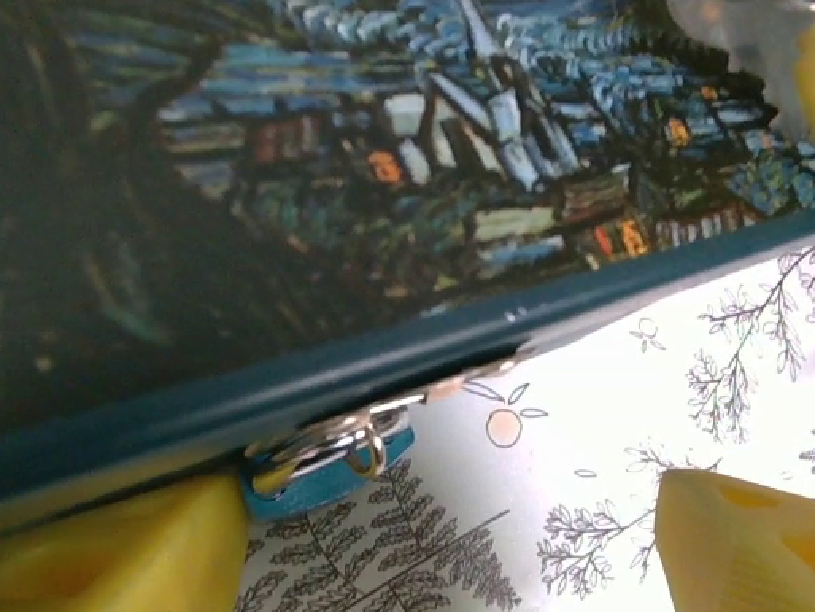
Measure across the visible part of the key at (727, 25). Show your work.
Actual size ≈ 1.2 cm
Edges: (672, 16), (799, 37)
Apparent size = √((799 − 672)² + (37 − 16)²) = 129 px
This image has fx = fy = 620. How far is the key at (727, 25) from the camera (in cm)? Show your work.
Distance = focal length × actual size ÷ apparent size = 620 × 1.2 ÷ 129 = 5.8 cm
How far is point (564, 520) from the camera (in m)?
0.13
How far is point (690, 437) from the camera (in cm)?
14.9
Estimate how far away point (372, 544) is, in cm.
10.8
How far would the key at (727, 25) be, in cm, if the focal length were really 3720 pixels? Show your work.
Distance = focal length × actual size ÷ apparent size = 3720 × 1.2 ÷ 129 = 34.6 cm
